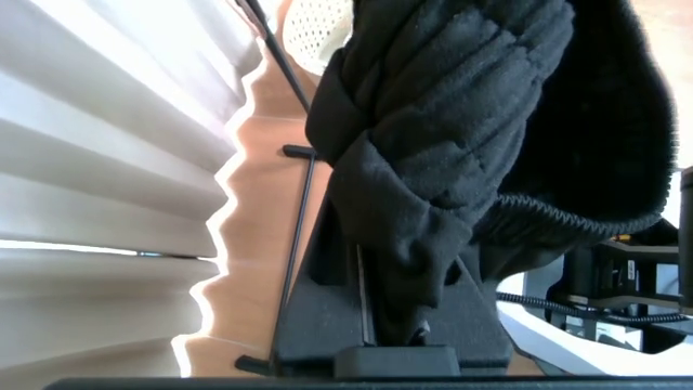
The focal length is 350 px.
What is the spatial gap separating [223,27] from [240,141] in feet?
1.379

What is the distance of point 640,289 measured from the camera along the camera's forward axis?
0.823m

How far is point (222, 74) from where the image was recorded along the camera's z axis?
1.258m

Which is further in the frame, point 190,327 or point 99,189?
point 190,327

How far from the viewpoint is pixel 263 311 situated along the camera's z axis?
1257 mm

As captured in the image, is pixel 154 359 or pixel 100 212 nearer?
pixel 100 212

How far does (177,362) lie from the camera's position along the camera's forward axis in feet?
3.920

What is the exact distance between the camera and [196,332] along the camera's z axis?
123.0 cm

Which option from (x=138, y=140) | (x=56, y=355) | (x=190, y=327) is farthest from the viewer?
(x=190, y=327)

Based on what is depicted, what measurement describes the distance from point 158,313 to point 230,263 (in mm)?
310

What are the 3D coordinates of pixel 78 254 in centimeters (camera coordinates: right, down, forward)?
(-56.8, 12.4, 75.6)

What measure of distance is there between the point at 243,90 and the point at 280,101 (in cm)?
15.3

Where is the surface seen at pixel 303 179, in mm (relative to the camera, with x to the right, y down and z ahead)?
(-146, -65, 1338)

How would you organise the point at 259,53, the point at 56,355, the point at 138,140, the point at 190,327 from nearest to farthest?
the point at 56,355, the point at 138,140, the point at 190,327, the point at 259,53

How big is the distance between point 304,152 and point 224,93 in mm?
366

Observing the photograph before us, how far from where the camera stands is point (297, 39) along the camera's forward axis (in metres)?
1.218

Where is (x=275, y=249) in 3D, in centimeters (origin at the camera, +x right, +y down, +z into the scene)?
(-24.6, 19.5, 130.1)

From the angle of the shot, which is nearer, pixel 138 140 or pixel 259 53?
pixel 138 140

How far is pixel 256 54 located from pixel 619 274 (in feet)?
4.695

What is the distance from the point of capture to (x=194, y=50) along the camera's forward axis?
109.2cm

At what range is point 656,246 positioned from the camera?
0.806 m

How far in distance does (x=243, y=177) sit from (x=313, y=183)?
294mm

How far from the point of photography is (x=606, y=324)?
0.846 metres
